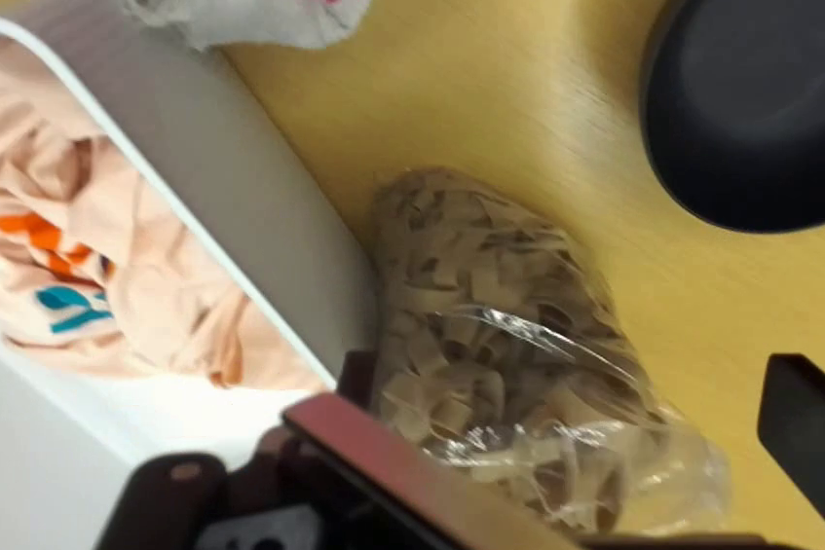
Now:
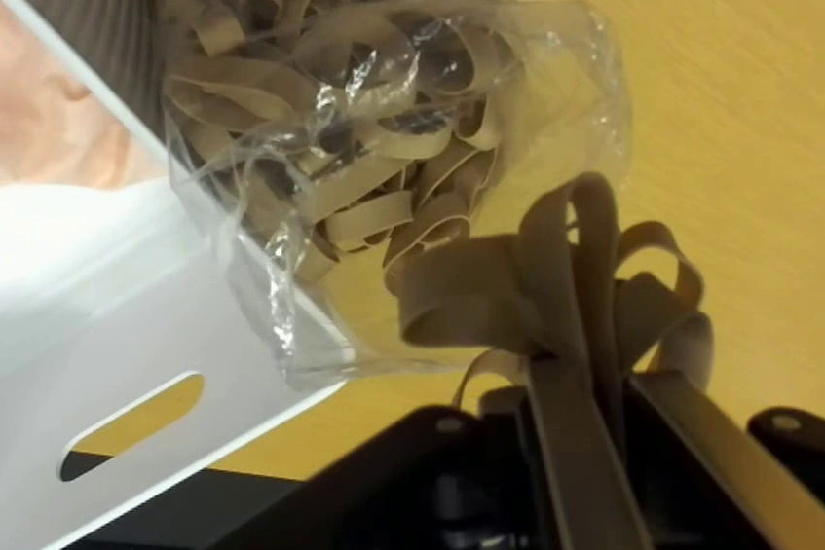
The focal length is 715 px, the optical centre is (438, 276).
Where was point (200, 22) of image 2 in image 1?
[418, 354]
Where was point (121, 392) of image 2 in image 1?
hidden
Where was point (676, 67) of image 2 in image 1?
[801, 325]
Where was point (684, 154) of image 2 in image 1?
hidden
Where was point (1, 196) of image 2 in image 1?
hidden
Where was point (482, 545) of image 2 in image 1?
on the gripper
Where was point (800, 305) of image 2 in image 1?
out of view
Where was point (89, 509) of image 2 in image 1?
out of view
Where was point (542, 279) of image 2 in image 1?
out of view
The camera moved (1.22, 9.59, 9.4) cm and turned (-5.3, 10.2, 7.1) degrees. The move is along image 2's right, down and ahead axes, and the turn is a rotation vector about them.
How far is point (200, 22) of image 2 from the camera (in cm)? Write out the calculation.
Same point in image 1: (418, 354)
Lens distortion: small
Without the rotation = (418, 354) rotated by (5.3, -10.2, -7.1) degrees = (295, 298)
Parallax in y = 298 − 22 = 276 px
Pixels from centre = 298 − 276 = 22 px
Depth = (focal length × move down − pixels from centre × move ahead) ÷ parallax = (715 × 9.59 − 22 × 9.4) ÷ 276 = (6856.85 − 206.8) ÷ 276 = 6650.05 ÷ 276 = 24.1 cm
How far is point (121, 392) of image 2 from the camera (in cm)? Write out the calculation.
Same point in image 1: hidden, so can't triangulate
Estimated depth ≈ 42.2 cm
